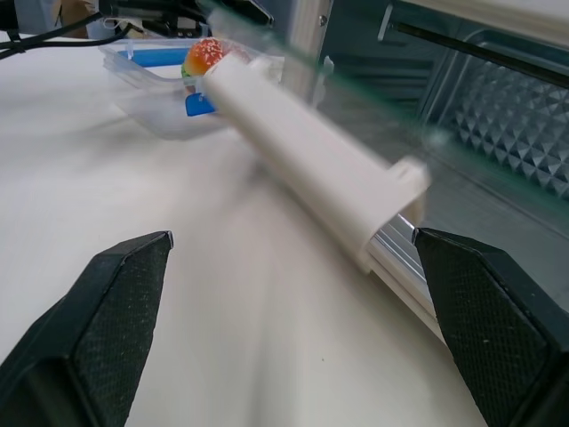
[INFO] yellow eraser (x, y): not in frame
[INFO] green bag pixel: not in view
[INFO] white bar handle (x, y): (311, 160)
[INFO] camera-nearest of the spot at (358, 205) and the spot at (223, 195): the spot at (358, 205)
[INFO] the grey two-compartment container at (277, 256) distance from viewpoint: no grey two-compartment container in view
